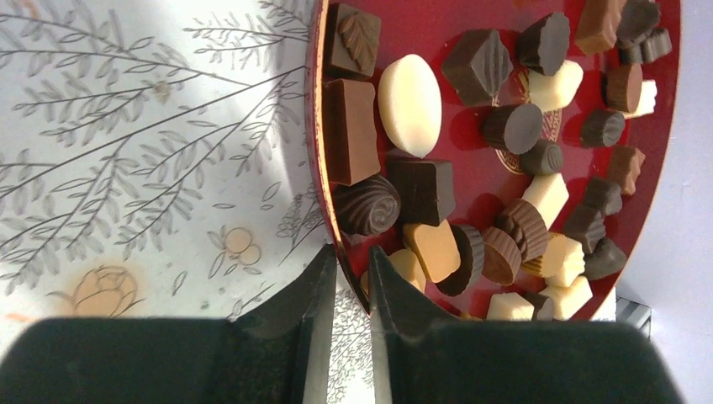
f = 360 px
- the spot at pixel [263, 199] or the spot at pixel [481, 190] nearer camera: the spot at pixel [263, 199]
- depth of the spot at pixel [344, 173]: 12.8 cm
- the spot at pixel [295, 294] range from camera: 9.1 cm
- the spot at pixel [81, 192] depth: 10.1 cm
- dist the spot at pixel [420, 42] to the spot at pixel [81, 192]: 13.8 cm
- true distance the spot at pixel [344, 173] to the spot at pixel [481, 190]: 9.8 cm
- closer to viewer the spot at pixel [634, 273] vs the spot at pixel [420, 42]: the spot at pixel [420, 42]
